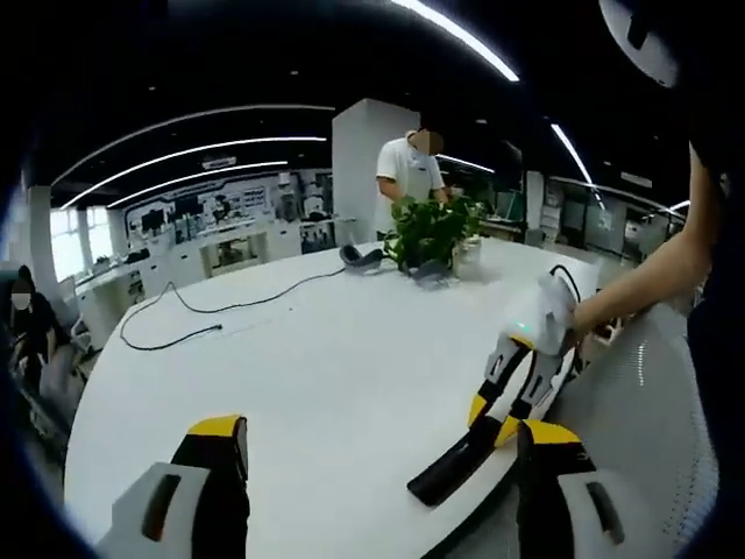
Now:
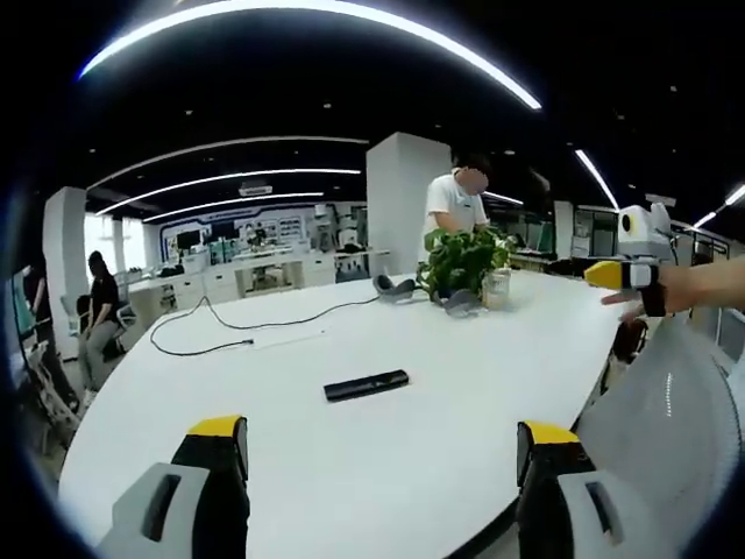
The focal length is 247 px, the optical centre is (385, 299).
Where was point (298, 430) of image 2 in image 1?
[276, 422]
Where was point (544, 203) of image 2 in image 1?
[518, 173]
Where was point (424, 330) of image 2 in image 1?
[394, 303]
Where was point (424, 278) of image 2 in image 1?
[392, 248]
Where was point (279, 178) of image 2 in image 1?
[243, 149]
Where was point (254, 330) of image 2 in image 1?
[221, 313]
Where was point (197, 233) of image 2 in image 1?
[161, 212]
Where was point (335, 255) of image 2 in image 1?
[301, 224]
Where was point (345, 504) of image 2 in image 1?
[333, 499]
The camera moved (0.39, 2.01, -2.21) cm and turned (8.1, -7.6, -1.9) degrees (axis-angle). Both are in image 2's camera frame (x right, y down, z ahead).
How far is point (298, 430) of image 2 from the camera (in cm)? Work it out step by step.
Same point in image 1: (276, 422)
Lens distortion: too large to triangulate
Depth ≈ 30.8 cm
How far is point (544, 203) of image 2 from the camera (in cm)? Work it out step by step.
Same point in image 1: (518, 173)
Lens distortion: too large to triangulate
Depth ≈ 158.1 cm
